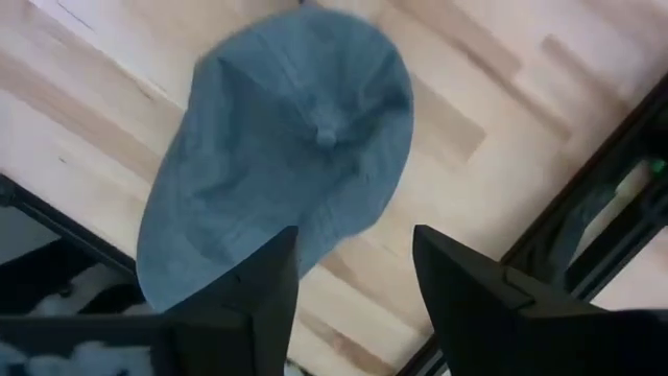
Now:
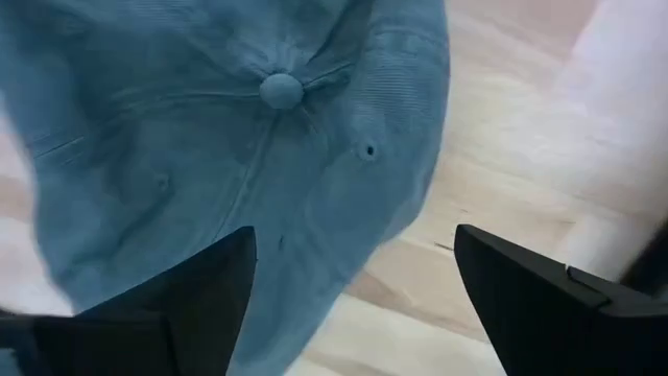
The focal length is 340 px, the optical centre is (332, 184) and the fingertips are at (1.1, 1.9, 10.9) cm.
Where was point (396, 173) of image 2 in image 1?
[374, 193]
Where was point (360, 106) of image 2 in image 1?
[367, 157]
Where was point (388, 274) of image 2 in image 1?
[348, 257]
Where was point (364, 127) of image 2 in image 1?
[368, 165]
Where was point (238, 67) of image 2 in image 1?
[311, 122]
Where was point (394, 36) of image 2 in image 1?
[391, 128]
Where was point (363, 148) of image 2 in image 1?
[365, 176]
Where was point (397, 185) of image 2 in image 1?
[373, 198]
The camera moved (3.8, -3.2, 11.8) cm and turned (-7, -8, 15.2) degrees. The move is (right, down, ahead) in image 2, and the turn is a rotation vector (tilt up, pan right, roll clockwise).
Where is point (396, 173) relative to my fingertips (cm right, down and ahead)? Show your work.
Match in image 1: (374, 193)
Lens distortion: small
Without the rotation = (374, 193) rotated by (7, 8, -15.2) degrees = (419, 133)
Shift in y = 133 - 173 = -40 px
Pixels from centre = 133 - 184 = -51 px
Depth = (focal length * move down - pixels from centre * move ahead) / shift = (340 * (-3.2) - (-51) * 11.8) / (-40) = (-1088 - (-601.8)) / (-40) = -486.2 / (-40) = 12.2 cm
Right of the camera = (x - centre x) * depth / focal length = (396 - 332) * 12.2 / 340 = 2.3 cm
Down from the camera = (y - centre y) * depth / focal length = (173 - 184) * 12.2 / 340 = -0.4 cm
Offset = (right, down, depth) - fingertips = (2.3, -0.4, 12.2) - (1.1, 1.9, 10.9) = (1.2, -2.3, 1.3) cm
Between the fingers? no
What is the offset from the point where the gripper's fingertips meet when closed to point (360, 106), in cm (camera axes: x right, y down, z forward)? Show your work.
Match in image 1: (367, 157)
Lens distortion: small
Without the rotation = (367, 157) rotated by (7, 8, -15.2) degrees = (402, 99)
Shift in x = 402 - 360 = 42 px
Pixels from centre = 402 - 332 = 70 px
Depth = (focal length * move right - pixels from centre * move ahead) / shift = (340 * 3.8 - 70 * 11.8) / 42 = (1292 - 826) / 42 = 466 / 42 = 11.1 cm
Right of the camera = (x - centre x) * depth / focal length = (360 - 332) * 11.1 / 340 = 0.9 cm
Down from the camera = (y - centre y) * depth / focal length = (106 - 184) * 11.1 / 340 = -2.5 cm
Offset = (right, down, depth) - fingertips = (0.9, -2.5, 11.1) - (1.1, 1.9, 10.9) = (-0.2, -4.4, 0.2) cm
Between the fingers? no
